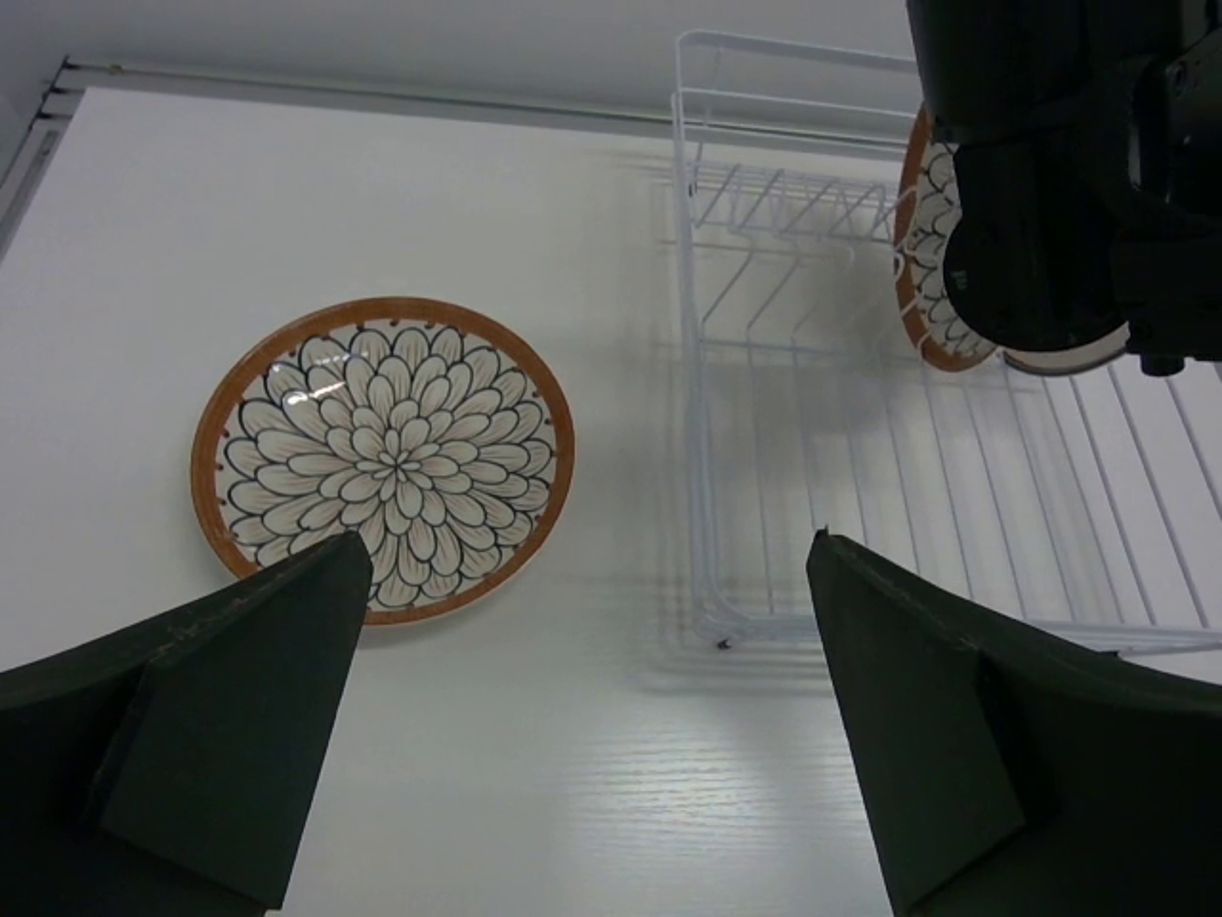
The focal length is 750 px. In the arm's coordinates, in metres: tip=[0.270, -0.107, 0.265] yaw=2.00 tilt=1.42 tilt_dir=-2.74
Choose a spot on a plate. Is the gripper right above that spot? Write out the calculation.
Plate: pixel (401, 421)
Spot straight below the gripper: (522, 768)
Gap right in the image: about -0.082 m
Gap up in the image: about 0.193 m
Image right, in the arm's axes = (cos(yaw), sin(yaw)) = (cos(2.00), sin(2.00)) = (-0.416, 0.909)
Image up, in the arm's axes = (-sin(yaw), cos(yaw)) = (-0.909, -0.416)
Move = gap right * image right + gap up * image up = -0.082 * (-0.416, 0.909) + 0.193 * (-0.909, -0.416) = (-0.141, -0.155) m
New position = tip + move = (0.270, -0.107) + (-0.141, -0.155) = (0.129, -0.262) m
Length of the move = sqrt((-0.141)^2 + (-0.155)^2) = 0.210 m
Lined up (within 0.02 m)? 0.210 >= 0.02, so no
